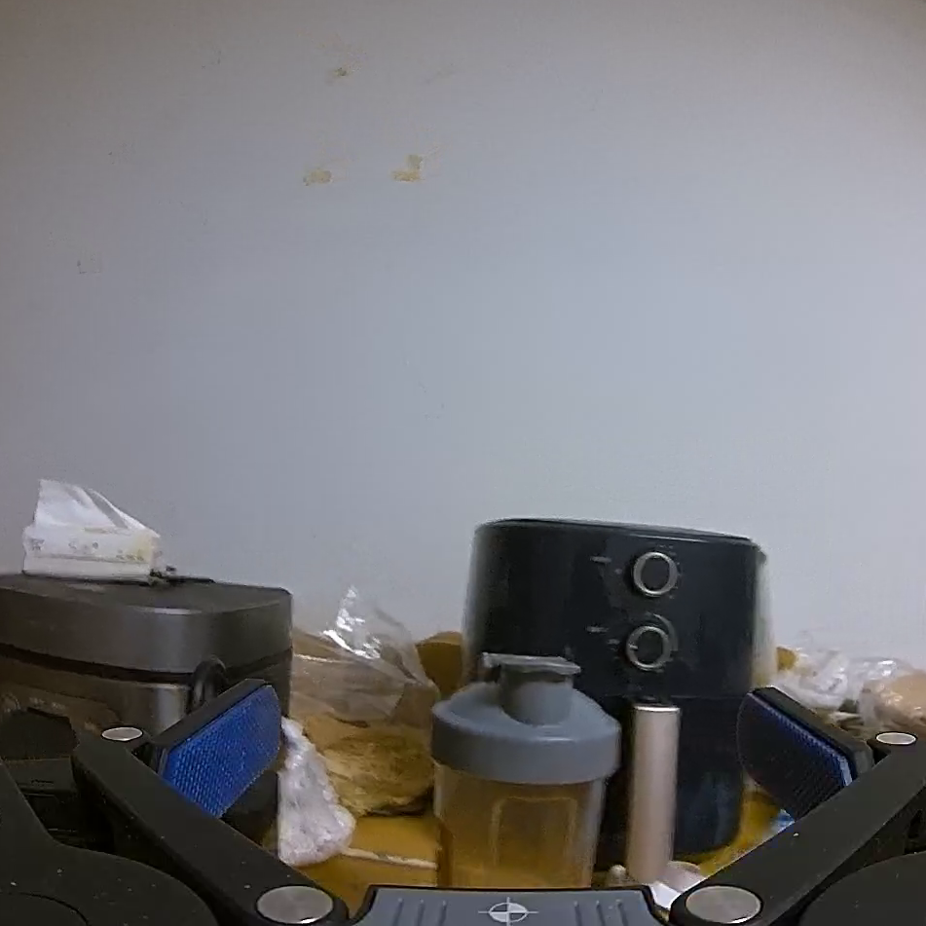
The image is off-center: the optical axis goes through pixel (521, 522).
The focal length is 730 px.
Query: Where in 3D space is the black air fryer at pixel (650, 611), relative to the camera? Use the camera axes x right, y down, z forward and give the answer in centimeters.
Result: [11.1, 6.9, 55.8]
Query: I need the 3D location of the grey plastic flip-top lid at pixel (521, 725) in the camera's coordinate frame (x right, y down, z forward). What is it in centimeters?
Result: [0.6, 9.2, 32.0]
